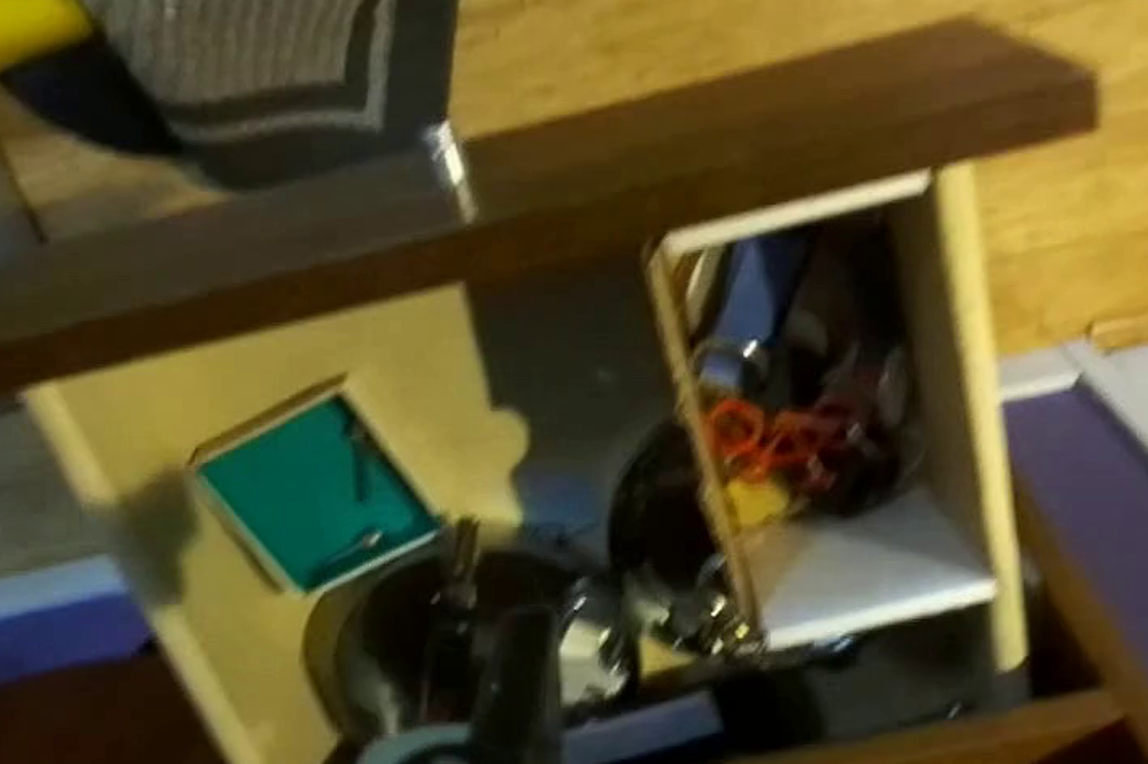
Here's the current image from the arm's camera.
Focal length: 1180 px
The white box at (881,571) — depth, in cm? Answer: 40.4cm
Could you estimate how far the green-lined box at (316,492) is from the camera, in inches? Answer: 18.1in
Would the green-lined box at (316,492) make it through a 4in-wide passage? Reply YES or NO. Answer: YES
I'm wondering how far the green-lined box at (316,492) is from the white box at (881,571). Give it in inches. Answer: 8.6in
